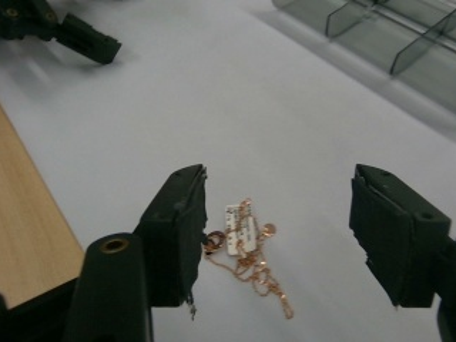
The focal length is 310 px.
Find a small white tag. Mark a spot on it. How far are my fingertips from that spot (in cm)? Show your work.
Where the fingertips would meet: pixel (277, 188), depth ≈ 11.2 cm
Small white tag: pixel (244, 235), depth ≈ 16.7 cm
Ahead = object depth − fingertip depth = 16.7 − 11.2 = 5.5 cm
Right of the fingertips ≈ -1.4 cm
Down from the fingertips ≈ 2.9 cm
Distance = √(ahead² + right² + down²) = √(5.5² + (-1.4)² + 2.9²) = 6.4 cm
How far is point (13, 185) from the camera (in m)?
0.215
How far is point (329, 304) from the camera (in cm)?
15.0
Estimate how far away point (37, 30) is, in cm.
20.9
